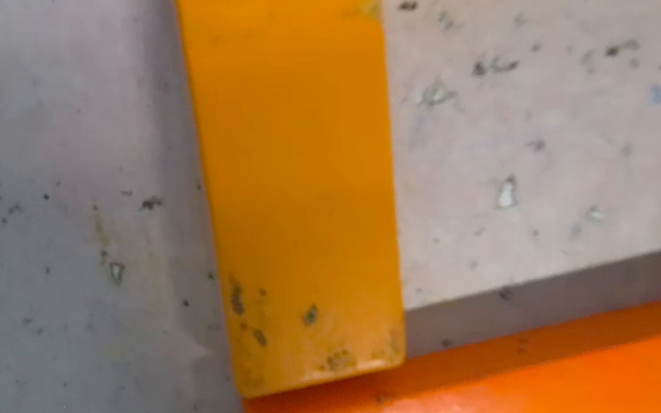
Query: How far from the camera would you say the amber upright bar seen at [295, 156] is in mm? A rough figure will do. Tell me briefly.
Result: 80 millimetres, roughly.
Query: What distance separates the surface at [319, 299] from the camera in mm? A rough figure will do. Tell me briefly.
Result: I'd say 83 millimetres.
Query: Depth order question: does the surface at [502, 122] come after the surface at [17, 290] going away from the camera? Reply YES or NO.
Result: YES
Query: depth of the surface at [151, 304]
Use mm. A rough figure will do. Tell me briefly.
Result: That's 87 millimetres.
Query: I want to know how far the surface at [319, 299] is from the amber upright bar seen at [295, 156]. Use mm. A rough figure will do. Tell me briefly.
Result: Close to 20 millimetres.
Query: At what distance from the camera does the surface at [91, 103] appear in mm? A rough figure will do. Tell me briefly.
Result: Roughly 82 millimetres from the viewpoint.
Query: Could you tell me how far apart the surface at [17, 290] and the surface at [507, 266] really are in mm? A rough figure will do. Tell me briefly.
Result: It's about 88 millimetres.
